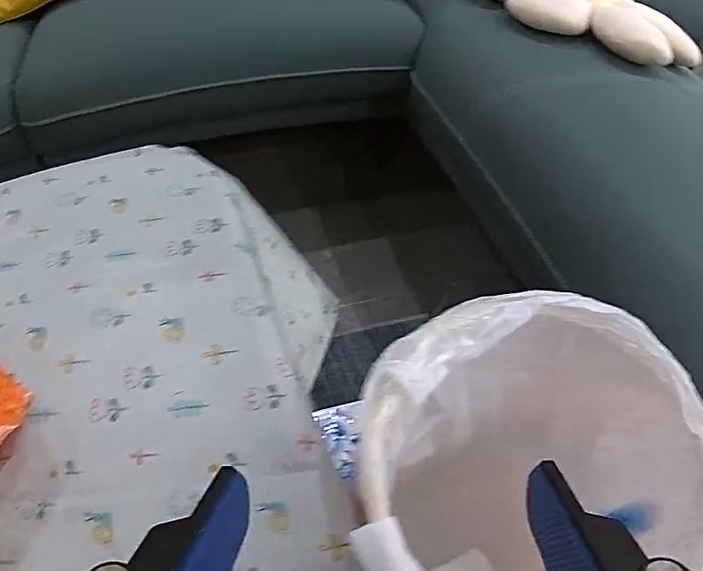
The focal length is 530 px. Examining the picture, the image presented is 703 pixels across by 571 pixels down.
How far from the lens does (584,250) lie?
0.575 metres

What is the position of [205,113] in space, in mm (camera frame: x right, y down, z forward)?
(-243, -288, 821)

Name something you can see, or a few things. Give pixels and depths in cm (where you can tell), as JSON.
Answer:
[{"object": "table", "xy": [145, 308], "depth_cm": 33.2}, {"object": "clear bag", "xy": [544, 451]}, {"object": "teal corner sofa", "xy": [230, 43], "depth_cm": 76.1}]

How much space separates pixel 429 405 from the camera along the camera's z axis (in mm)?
360

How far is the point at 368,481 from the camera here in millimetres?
245

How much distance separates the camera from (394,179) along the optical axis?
1160 mm

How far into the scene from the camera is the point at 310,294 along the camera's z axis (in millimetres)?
562

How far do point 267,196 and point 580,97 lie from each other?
25.25 inches

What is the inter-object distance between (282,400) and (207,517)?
20.5cm

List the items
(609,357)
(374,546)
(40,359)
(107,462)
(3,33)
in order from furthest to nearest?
1. (3,33)
2. (609,357)
3. (40,359)
4. (107,462)
5. (374,546)

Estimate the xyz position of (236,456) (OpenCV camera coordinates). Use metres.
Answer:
(-0.065, 0.093, 0.275)

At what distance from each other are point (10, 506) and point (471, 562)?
1.186ft

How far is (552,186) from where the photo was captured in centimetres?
62.0

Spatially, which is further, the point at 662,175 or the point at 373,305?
the point at 373,305

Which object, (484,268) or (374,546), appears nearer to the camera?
(374,546)

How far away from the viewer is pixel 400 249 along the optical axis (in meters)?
1.025

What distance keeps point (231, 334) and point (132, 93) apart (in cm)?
58.5

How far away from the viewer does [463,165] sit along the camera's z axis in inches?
31.33
